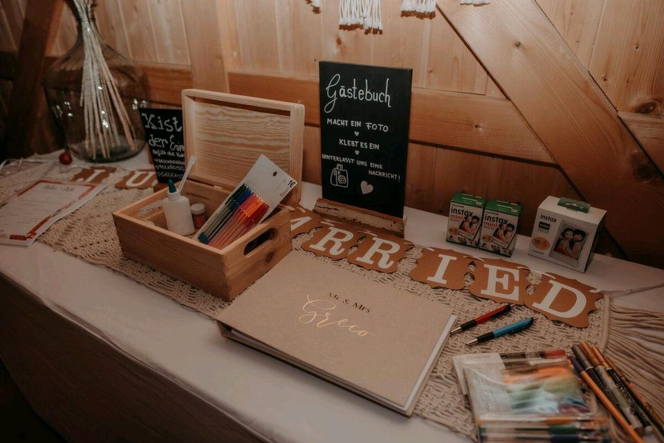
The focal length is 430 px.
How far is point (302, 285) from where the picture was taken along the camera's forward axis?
2.79 feet

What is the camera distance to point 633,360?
715mm

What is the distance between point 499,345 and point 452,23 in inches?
27.6

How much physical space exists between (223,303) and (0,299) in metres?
0.67

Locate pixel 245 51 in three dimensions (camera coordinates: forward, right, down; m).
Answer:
(1.32, -0.26, -0.52)

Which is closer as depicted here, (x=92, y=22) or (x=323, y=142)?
(x=323, y=142)

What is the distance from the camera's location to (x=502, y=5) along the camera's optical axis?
0.91 meters

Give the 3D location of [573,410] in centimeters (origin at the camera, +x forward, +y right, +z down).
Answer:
(59, 34, 26)

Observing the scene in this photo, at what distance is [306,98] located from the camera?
4.09ft

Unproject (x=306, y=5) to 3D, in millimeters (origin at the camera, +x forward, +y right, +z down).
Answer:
(1146, -68, -578)

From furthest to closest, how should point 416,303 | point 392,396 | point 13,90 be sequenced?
point 13,90 → point 416,303 → point 392,396

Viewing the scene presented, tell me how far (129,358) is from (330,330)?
0.38 meters

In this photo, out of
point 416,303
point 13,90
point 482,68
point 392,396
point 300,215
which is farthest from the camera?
point 13,90

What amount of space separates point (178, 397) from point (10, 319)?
0.67 meters

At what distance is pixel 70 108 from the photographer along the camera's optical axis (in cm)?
147

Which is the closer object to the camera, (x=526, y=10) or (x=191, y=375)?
(x=191, y=375)

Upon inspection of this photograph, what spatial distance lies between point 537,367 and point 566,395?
62mm

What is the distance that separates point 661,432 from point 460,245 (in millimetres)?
527

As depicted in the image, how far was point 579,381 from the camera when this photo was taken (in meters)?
0.66

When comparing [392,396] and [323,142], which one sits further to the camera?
[323,142]

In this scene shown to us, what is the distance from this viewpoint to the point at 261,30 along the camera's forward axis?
125 centimetres

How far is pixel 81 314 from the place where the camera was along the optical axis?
33.8 inches

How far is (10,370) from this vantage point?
1.30 metres
